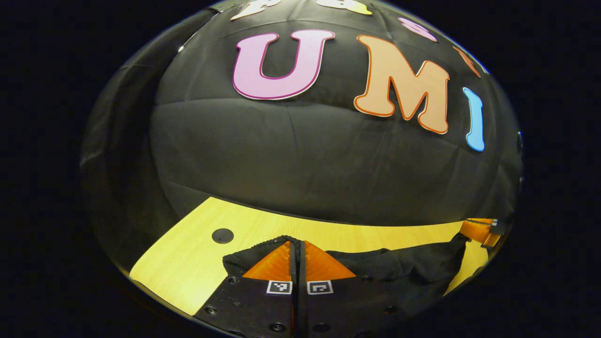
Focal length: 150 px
Give the depth of the spot at (198, 238) relative to the camera.
(A) 103 cm (B) 49 cm (C) 215 cm (D) 23 cm
D
What's the depth to the spot at (409, 128)?
(A) 47 cm (B) 28 cm
B
Using depth, how far is the spot at (205, 204) from the spot at (384, 188)?
(A) 96 cm (B) 50 cm (C) 186 cm
B
which is deeper the spot at (232, 195) or the spot at (334, 233)
(A) the spot at (232, 195) (B) the spot at (334, 233)
A
Can you measure the spot at (198, 238) to the spot at (409, 128)?
(A) 56 cm (B) 27 cm (C) 120 cm (D) 12 cm
A
Are the camera and the spot at (317, 83) separated by more than 51 cm?
(A) Yes (B) No
B
